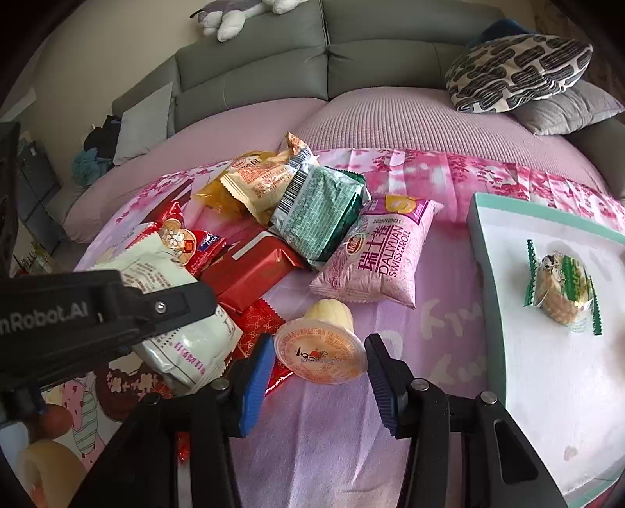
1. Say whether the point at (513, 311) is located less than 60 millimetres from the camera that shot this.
No
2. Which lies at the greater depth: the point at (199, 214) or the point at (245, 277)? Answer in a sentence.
The point at (199, 214) is farther.
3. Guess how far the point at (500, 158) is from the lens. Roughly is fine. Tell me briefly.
About 248 millimetres from the camera.
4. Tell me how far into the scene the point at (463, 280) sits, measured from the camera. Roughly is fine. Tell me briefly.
Roughly 146 millimetres from the viewpoint.
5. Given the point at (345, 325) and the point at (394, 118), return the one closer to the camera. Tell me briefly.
Should be the point at (345, 325).
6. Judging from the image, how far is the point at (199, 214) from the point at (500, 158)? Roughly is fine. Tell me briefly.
426 millimetres
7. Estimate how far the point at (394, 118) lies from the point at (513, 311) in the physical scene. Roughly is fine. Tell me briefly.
Around 382 millimetres.
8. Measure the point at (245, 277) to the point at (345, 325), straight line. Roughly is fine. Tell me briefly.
About 78 millimetres apart.
